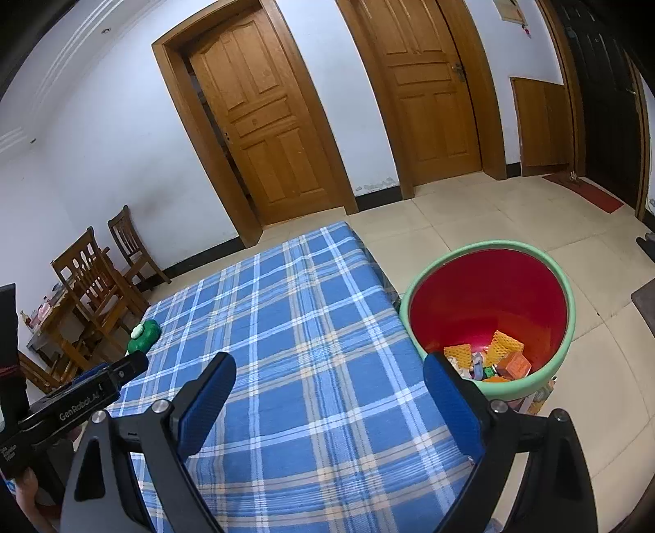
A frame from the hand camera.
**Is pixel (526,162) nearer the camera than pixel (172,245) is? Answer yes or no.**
yes

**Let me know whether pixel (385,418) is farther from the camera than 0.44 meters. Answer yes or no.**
no

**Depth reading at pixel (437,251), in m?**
1.21 meters from the camera.

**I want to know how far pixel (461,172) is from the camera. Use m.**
1.84 meters or so.

